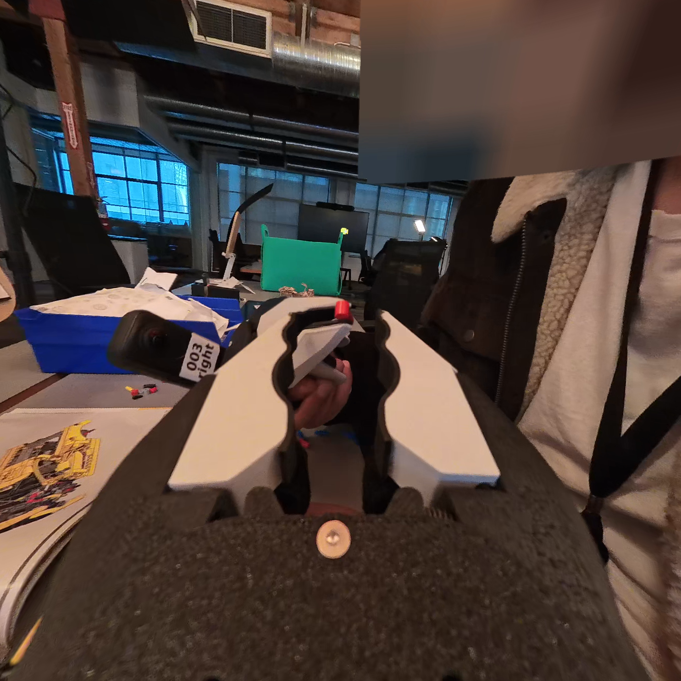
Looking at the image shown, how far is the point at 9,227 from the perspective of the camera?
53.3 cm

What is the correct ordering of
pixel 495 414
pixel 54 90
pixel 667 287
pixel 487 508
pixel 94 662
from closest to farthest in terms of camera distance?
pixel 94 662 → pixel 487 508 → pixel 495 414 → pixel 667 287 → pixel 54 90

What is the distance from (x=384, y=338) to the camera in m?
0.12

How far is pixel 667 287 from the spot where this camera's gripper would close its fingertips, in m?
0.21

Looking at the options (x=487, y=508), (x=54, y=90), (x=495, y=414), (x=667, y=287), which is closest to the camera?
(x=487, y=508)

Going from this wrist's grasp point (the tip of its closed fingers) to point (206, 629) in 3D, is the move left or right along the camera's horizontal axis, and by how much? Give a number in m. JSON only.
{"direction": "left", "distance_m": 0.019}

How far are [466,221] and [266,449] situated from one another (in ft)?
1.04

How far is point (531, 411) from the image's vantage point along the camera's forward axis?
0.830ft

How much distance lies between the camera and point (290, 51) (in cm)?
280.3

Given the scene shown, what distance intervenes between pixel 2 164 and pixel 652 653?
1001 mm

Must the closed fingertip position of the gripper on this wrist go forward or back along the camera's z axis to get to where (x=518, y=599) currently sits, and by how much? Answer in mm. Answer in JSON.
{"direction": "back", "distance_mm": 109}

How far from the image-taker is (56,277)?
3.333 ft

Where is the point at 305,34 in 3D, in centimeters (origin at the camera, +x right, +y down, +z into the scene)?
(-36.0, -314.9, 294.4)

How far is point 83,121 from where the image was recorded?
3.30 m

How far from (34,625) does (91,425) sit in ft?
0.72

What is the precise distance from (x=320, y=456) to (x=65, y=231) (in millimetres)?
1440

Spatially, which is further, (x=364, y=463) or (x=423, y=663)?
(x=364, y=463)

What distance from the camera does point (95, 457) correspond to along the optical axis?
30.0 centimetres

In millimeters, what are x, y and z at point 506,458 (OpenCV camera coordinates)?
(39, 28, 68)

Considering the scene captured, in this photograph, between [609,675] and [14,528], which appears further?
[14,528]

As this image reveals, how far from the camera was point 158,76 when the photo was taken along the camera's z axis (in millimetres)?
4119

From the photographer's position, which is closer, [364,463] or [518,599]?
[518,599]

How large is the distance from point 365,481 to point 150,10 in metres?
0.91

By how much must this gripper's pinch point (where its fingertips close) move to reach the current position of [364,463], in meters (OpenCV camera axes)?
(0.028, 0.157, 0.181)

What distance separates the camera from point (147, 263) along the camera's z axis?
16.183ft

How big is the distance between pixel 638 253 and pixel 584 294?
3.9 centimetres

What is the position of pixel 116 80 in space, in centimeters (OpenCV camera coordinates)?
(-318.1, -370.1, 406.4)
